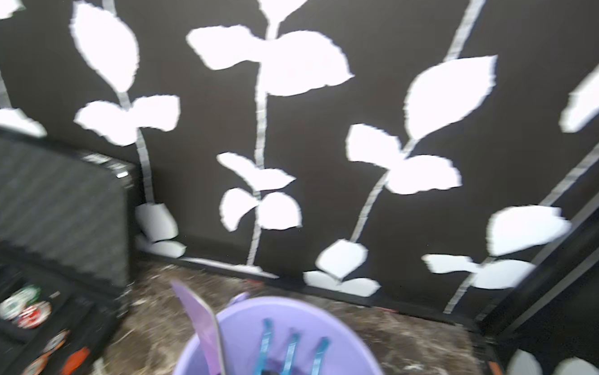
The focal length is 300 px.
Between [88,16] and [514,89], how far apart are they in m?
0.529

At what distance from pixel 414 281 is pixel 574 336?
214 millimetres

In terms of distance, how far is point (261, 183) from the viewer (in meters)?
0.497

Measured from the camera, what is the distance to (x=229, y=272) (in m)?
0.591

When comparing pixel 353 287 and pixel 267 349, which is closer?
pixel 267 349

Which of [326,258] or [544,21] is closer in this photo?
[544,21]

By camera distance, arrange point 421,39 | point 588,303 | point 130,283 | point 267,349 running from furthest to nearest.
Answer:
1. point 588,303
2. point 130,283
3. point 421,39
4. point 267,349

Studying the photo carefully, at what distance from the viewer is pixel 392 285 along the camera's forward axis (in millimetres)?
611

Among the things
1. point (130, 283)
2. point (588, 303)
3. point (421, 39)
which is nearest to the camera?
point (421, 39)

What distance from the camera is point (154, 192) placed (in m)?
0.509

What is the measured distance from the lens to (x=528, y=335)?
0.584 m

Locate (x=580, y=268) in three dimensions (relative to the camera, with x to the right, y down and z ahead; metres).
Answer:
(0.410, 0.116, 0.530)

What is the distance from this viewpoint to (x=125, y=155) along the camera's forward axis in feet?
1.544

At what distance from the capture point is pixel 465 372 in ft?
1.757

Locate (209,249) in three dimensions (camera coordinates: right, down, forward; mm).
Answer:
(-184, 118, 585)

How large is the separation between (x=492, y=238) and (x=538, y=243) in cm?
6.5

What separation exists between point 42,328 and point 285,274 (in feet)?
1.391

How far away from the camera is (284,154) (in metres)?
0.468

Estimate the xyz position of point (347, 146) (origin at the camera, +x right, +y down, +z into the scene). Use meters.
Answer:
(0.065, -0.053, 0.459)

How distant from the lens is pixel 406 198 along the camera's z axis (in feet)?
1.660

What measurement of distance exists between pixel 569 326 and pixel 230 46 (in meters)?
0.624

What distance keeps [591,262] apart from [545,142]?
0.657 feet

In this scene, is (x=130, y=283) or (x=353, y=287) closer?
(x=130, y=283)
